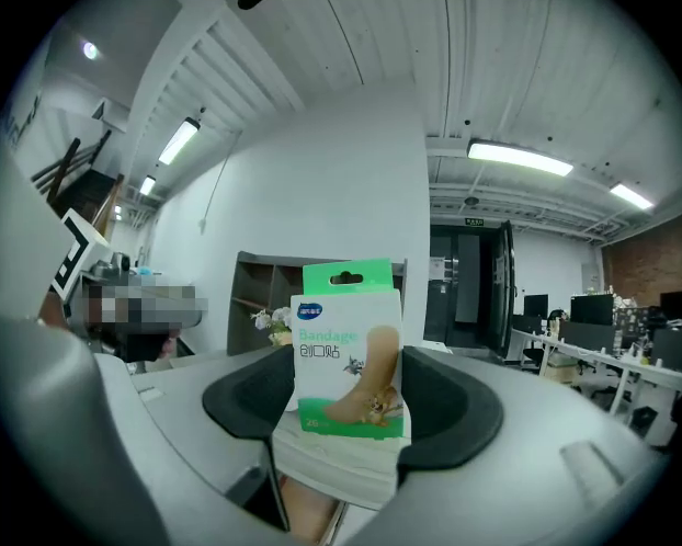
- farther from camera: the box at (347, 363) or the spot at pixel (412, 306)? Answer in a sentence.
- Seen from the camera, of the box at (347, 363) and the spot at pixel (412, 306) the further one is the spot at pixel (412, 306).
